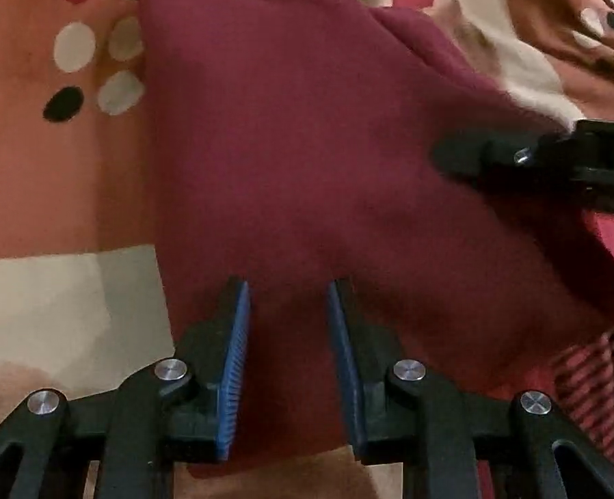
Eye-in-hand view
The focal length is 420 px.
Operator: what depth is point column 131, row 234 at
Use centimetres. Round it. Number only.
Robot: 18
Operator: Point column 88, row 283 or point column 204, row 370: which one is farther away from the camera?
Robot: point column 88, row 283
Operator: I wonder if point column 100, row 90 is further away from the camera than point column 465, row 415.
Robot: yes
